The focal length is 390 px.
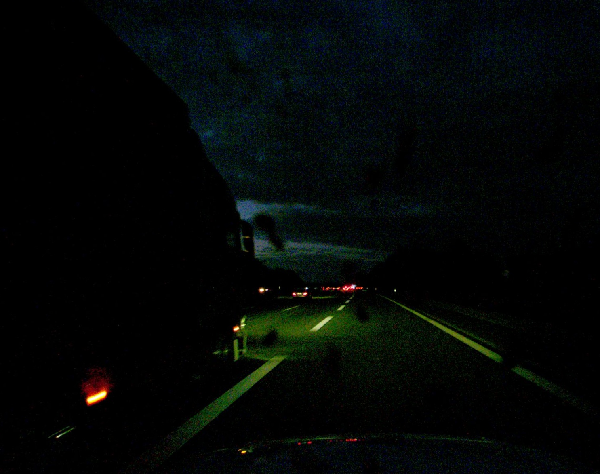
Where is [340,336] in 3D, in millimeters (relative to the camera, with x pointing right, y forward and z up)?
(1267, 11722, -3030)

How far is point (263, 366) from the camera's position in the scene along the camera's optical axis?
757 cm

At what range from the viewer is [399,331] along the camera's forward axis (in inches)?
496

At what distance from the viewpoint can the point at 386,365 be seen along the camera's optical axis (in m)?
7.05

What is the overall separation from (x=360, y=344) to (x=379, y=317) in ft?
29.2

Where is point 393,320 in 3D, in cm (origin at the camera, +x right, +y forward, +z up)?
(418, 1668, -366)

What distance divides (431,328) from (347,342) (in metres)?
4.35

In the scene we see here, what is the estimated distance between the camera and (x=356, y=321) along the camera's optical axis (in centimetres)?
1653

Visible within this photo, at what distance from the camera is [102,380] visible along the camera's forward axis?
4.08 m

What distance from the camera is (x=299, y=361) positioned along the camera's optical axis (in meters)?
8.00

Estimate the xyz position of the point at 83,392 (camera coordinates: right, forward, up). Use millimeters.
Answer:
(-1945, 3815, -1418)

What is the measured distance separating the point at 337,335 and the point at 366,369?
5331 mm

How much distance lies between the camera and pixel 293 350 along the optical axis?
30.9ft

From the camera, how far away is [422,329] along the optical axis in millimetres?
12784

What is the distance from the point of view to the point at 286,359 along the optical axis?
324 inches
